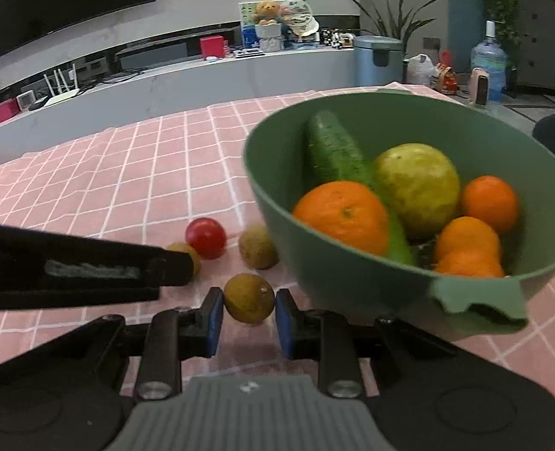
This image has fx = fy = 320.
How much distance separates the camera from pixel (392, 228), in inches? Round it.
Approx. 6 in.
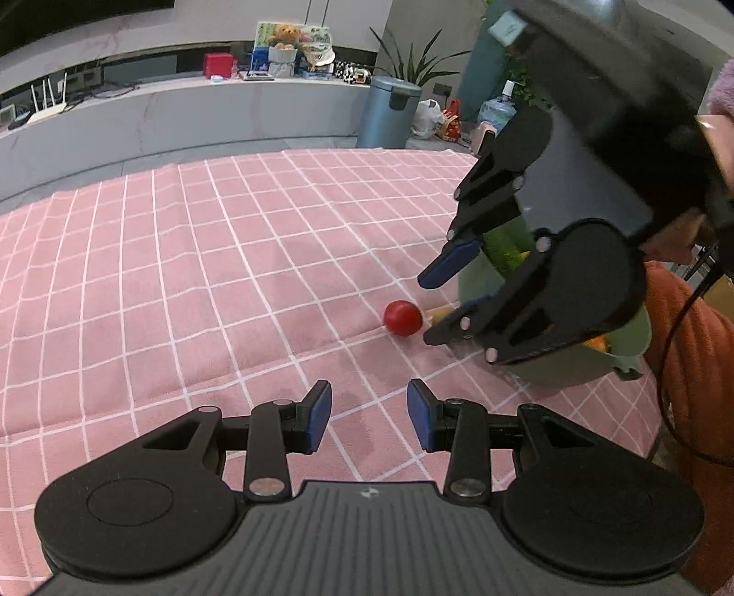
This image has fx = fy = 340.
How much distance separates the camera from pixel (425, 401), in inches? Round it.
Approx. 5 in.
